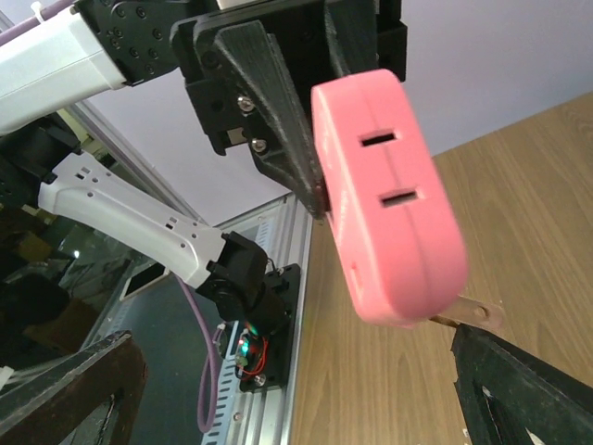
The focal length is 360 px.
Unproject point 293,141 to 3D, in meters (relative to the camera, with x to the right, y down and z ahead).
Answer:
(-0.001, -0.026, 0.114)

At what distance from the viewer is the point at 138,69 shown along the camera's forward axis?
0.247 meters

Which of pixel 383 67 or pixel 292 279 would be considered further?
pixel 292 279

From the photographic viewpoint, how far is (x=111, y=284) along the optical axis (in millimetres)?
2648

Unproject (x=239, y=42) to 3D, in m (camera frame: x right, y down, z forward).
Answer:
(-0.021, -0.067, 0.132)

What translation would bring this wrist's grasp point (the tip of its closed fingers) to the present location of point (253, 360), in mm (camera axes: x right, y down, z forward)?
(-59, 147, 383)

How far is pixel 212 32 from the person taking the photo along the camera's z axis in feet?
0.455

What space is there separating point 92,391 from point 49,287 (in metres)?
2.995

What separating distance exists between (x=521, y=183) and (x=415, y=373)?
0.278 metres

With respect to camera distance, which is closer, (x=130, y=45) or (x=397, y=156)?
(x=397, y=156)

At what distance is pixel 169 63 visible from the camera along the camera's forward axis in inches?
9.30

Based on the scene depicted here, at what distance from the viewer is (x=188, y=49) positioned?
154 mm

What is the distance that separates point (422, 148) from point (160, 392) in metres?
0.606

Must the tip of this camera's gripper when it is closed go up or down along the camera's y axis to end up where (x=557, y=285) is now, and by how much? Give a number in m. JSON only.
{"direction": "down", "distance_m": 0.027}

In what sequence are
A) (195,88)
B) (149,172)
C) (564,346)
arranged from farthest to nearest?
(149,172) → (564,346) → (195,88)

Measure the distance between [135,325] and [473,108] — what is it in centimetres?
75.3

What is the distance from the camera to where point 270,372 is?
1.495 feet

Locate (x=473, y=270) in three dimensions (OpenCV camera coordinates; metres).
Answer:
(0.199, 0.053, 0.411)

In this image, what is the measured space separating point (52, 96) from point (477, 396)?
13.68 inches

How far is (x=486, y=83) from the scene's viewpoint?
562 mm

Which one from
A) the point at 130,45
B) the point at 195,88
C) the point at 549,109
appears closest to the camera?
the point at 195,88

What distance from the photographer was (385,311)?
6.8 cm

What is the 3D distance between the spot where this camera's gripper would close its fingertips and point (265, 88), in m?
0.084

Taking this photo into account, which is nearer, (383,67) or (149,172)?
(383,67)

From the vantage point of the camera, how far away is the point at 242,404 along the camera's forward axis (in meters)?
0.455

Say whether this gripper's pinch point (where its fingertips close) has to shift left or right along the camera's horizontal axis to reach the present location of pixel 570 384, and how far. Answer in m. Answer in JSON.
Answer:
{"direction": "right", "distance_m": 0.046}

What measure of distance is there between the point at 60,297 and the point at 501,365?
3044 millimetres
